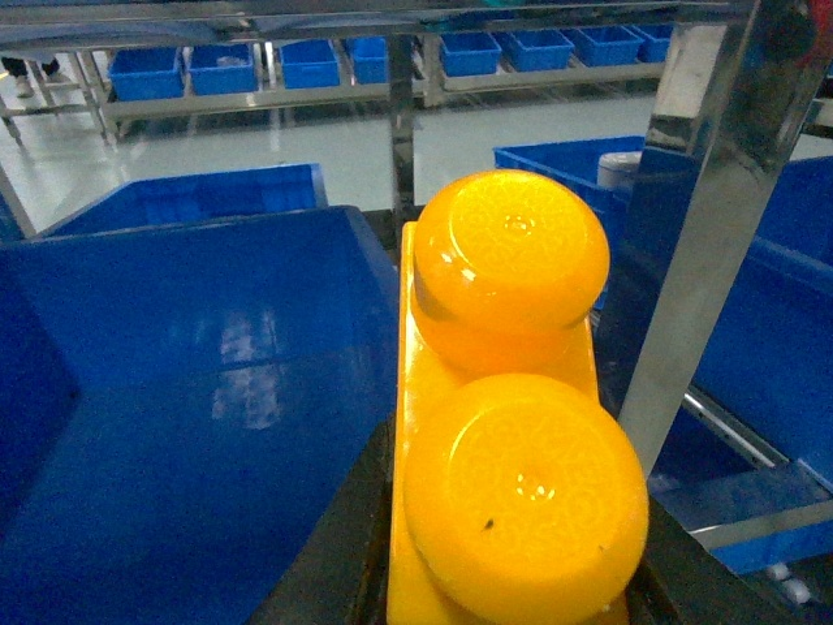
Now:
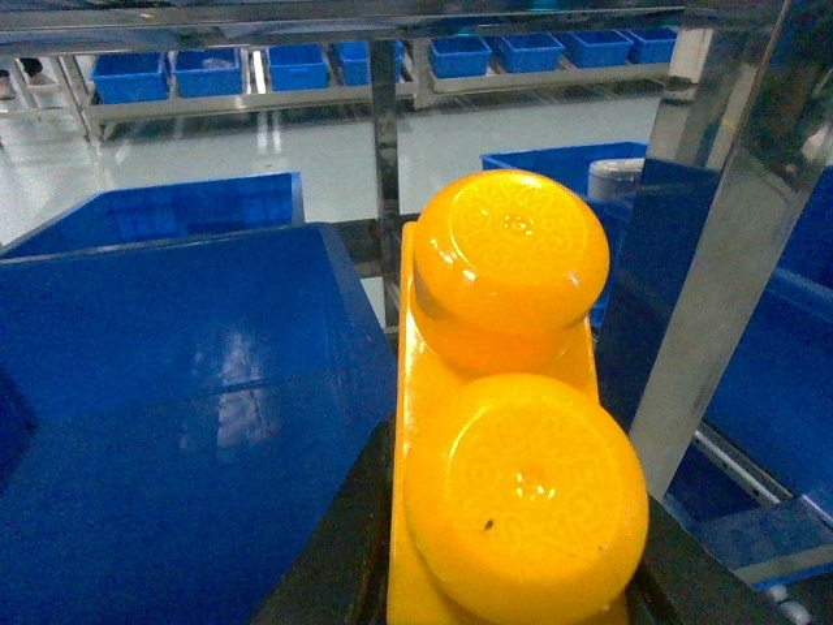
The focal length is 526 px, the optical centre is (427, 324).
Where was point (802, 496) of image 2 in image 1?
[797, 460]
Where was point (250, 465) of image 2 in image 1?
[278, 430]
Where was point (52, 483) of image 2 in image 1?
[96, 444]
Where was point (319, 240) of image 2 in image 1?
[345, 222]
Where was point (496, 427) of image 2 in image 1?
moved
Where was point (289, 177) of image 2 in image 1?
[309, 168]
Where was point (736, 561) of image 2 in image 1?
[734, 517]
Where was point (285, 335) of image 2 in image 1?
[309, 312]
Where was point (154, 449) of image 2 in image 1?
[188, 416]
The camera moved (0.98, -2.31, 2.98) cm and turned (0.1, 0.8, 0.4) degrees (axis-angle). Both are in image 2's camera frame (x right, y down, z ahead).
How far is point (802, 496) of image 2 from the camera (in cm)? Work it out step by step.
In image 1: (797, 460)
Lens distortion: small
Corrected for the turn = (797, 460) rotated by (-0.1, -0.8, -0.4) degrees = (787, 457)
Parallax in y = 457 - 496 = -39 px
Pixels from centre = 457 - 324 = 133 px
Depth = (focal length · move down - pixels from centre · move ahead) / parallax = (526 · (-2.31) - 133 · 2.98) / (-39) = (-1215.06 - 396.34) / (-39) = -1611.4 / (-39) = 41.3 cm
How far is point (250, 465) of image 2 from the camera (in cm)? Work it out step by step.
In image 1: (278, 430)
Lens distortion: small
Corrected for the turn = (278, 430) rotated by (-0.1, -0.8, -0.4) degrees = (271, 432)
Parallax in y = 432 - 465 = -33 px
Pixels from centre = 432 - 324 = 108 px
Depth = (focal length · move down - pixels from centre · move ahead) / parallax = (526 · (-2.31) - 108 · 2.98) / (-33) = (-1215.06 - 321.84) / (-33) = -1536.9 / (-33) = 46.6 cm
